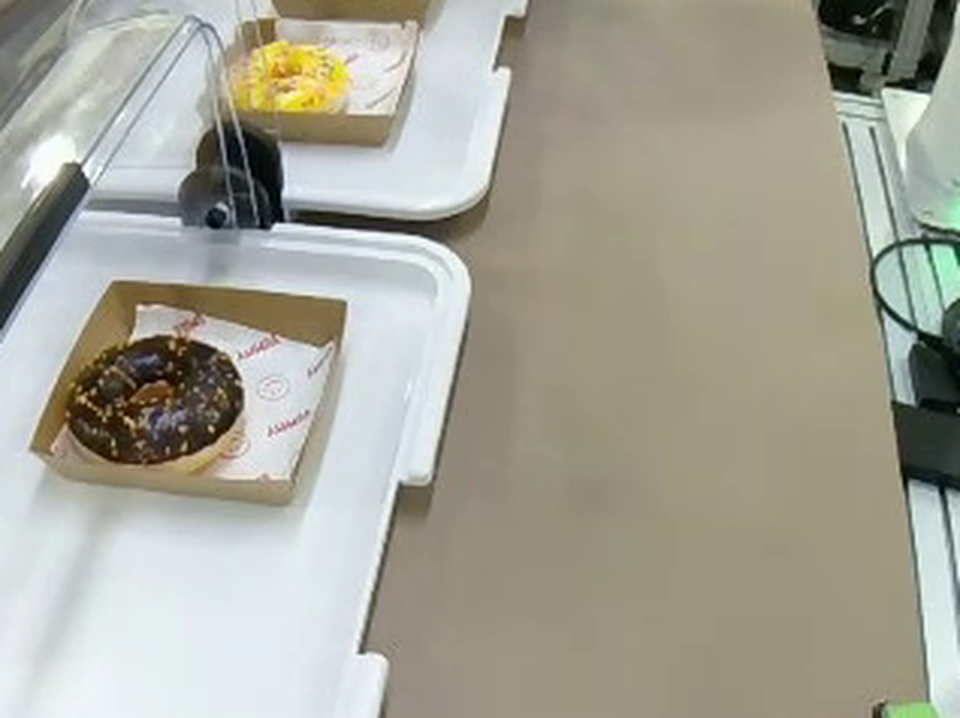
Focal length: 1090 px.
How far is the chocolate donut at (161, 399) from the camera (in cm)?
57.3
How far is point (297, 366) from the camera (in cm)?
59.5
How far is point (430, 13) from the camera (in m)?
0.856
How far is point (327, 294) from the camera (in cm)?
63.0
